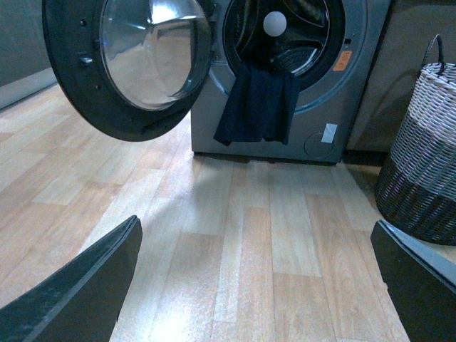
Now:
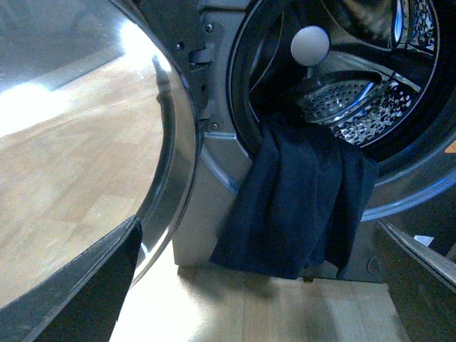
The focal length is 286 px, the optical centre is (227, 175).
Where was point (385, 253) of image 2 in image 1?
on the gripper
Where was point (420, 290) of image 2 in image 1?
on the gripper
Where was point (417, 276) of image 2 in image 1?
on the gripper
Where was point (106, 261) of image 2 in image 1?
on the gripper
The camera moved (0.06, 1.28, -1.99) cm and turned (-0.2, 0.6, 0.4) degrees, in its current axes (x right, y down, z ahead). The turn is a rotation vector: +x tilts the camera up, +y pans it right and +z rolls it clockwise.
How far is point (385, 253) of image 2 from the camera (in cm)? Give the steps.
In image 1: it moves with the camera, so can't triangulate
Depth ≈ 9.1 cm
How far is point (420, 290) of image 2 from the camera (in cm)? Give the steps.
In image 1: it moves with the camera, so can't triangulate
Depth ≈ 7.7 cm
